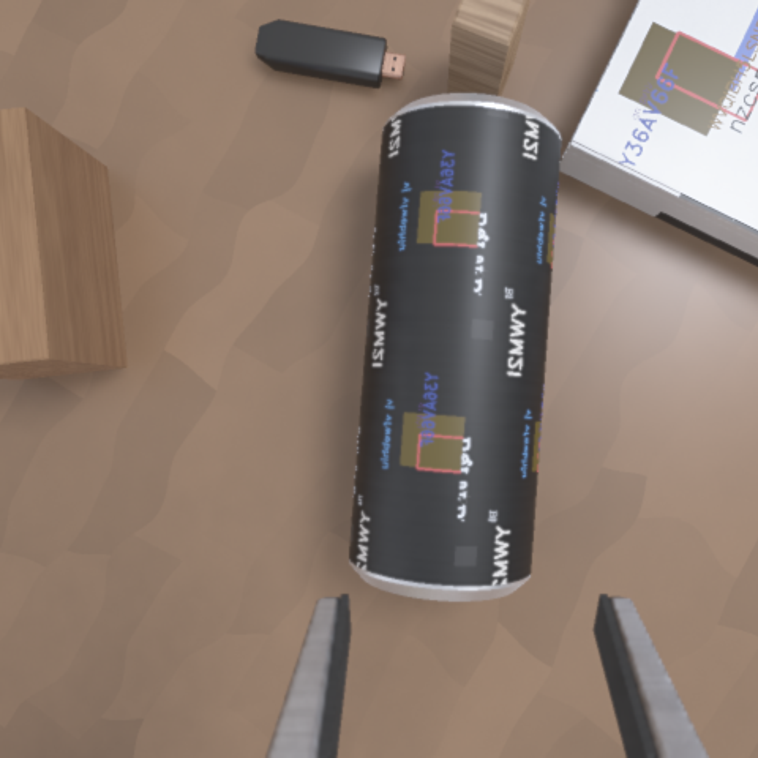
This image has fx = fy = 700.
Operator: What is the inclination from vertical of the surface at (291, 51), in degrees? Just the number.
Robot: 89
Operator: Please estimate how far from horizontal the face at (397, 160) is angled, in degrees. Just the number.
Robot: 51
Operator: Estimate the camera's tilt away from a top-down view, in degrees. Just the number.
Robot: 4
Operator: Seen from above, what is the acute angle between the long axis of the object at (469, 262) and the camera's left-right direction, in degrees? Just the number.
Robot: 86
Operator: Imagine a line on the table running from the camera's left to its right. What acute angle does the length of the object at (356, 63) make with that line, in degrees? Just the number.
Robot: 10
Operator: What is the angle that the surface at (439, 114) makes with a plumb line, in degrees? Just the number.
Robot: 69
